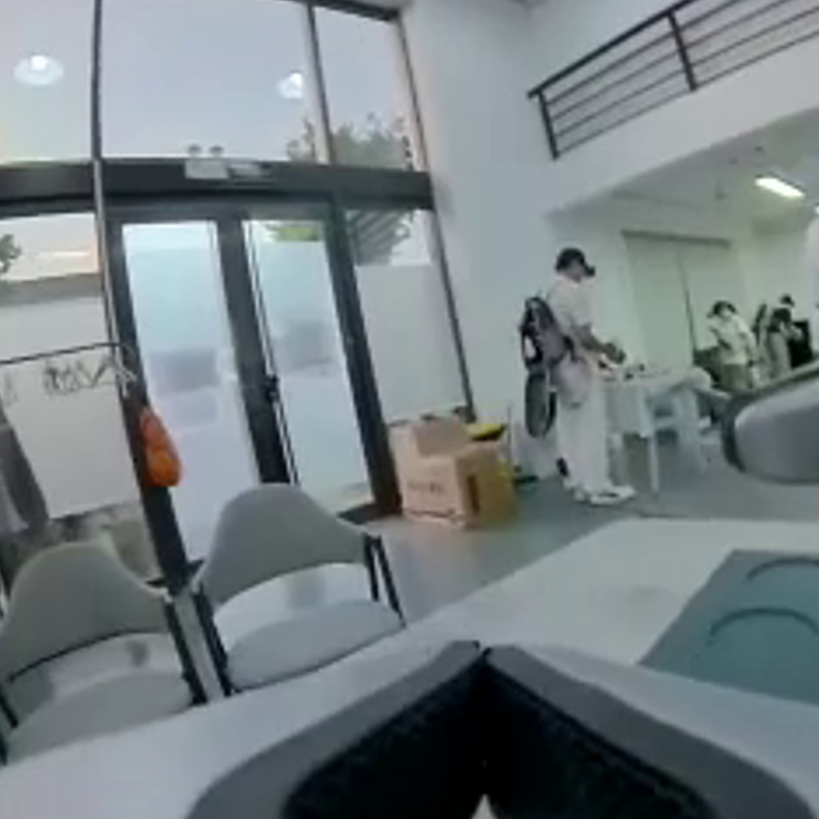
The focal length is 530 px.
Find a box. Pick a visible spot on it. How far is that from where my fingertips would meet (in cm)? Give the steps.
Where the fingertips would meet: pixel (519, 639), depth ≈ 11.0 cm
Box: pixel (467, 488), depth ≈ 354.1 cm
Forward = object depth − fingertip depth = 354.1 − 11.0 = 343.1 cm
Right of the fingertips ≈ -11.8 cm
Down from the fingertips ≈ 57.0 cm
Distance = √(forward² + right² + down²) = √(343.1² + (-11.8)² + 57.0²) = 348.0 cm
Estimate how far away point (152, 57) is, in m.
2.923
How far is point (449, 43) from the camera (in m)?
4.351
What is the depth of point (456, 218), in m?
4.316
